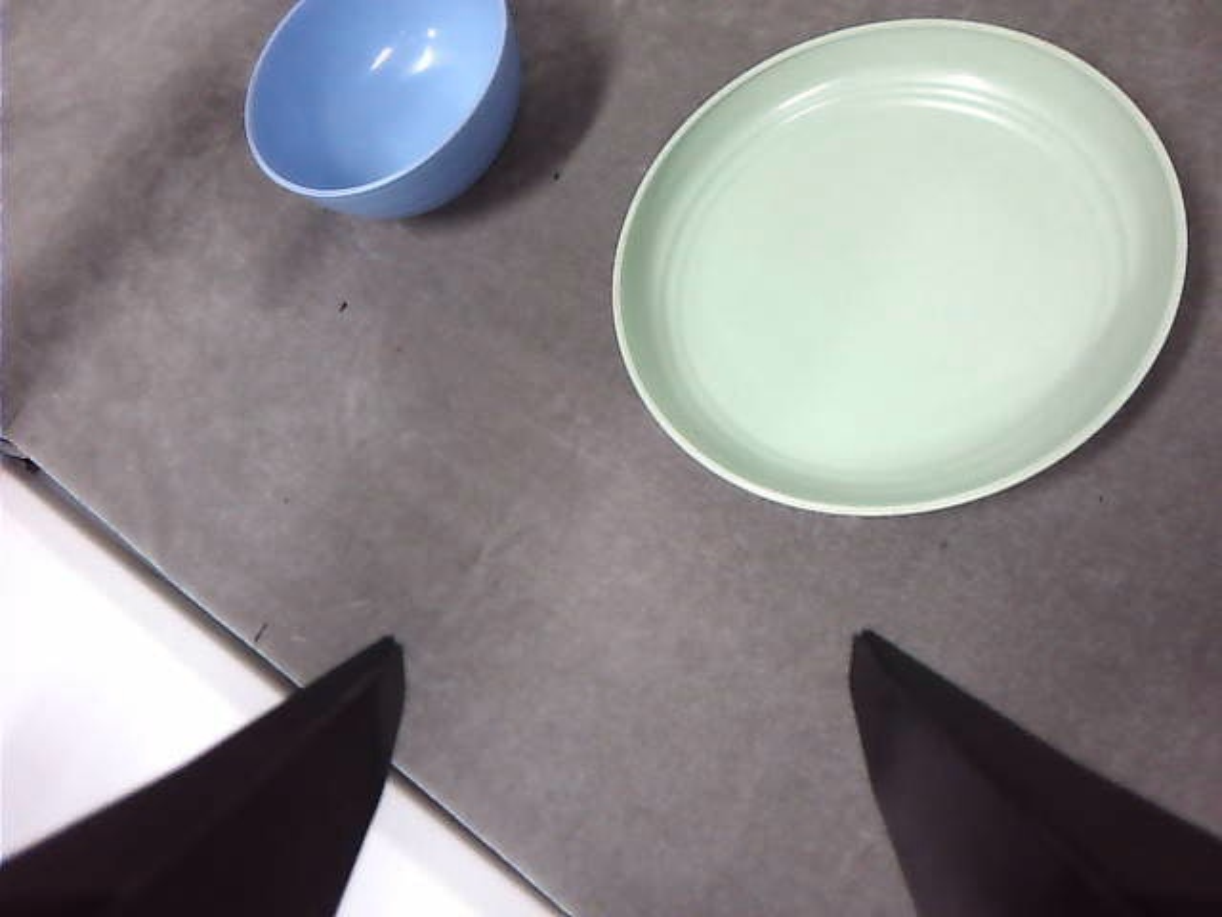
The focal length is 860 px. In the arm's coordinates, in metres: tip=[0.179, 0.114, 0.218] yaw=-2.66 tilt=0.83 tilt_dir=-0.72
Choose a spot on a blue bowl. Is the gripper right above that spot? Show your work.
Blue bowl: pixel (379, 100)
Going straight down, the gripper lands at: (831, 749)
Gap right in the picture ≈ -0.199 m
Gap up in the picture ≈ 0.316 m
Picture right, in the arm's axes = (cos(yaw), sin(yaw)) = (cos(-2.66), sin(-2.66)) = (-0.886, -0.463)
Picture up, in the arm's axes = (-sin(yaw), cos(yaw)) = (0.463, -0.886)
Move = gap right * picture right + gap up * picture up = -0.199 * (-0.886, -0.463) + 0.316 * (0.463, -0.886) = (0.323, -0.188) m
Goal = tip + move = (0.179, 0.114) + (0.323, -0.188) = (0.502, -0.074) m
Distance to move = sqrt(0.323^2 + (-0.188)^2) = 0.374 m
Lined up (within 0.02 m)? 0.374 >= 0.02, so no
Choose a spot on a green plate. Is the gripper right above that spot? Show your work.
Green plate: pixel (902, 256)
Going straight down, the gripper lands at: (831, 749)
Gap right in the picture ≈ 0.042 m
Gap up in the picture ≈ 0.182 m
Picture right, in the arm's axes = (cos(yaw), sin(yaw)) = (cos(-2.66), sin(-2.66)) = (-0.886, -0.463)
Picture up, in the arm's axes = (-sin(yaw), cos(yaw)) = (0.463, -0.886)
Move = gap right * picture right + gap up * picture up = 0.042 * (-0.886, -0.463) + 0.182 * (0.463, -0.886) = (0.047, -0.181) m
Goal = tip + move = (0.179, 0.114) + (0.047, -0.181) = (0.226, -0.067) m
Distance to move = sqrt(0.047^2 + (-0.181)^2) = 0.187 m
Lined up (within 0.02 m)? 0.187 >= 0.02, so no
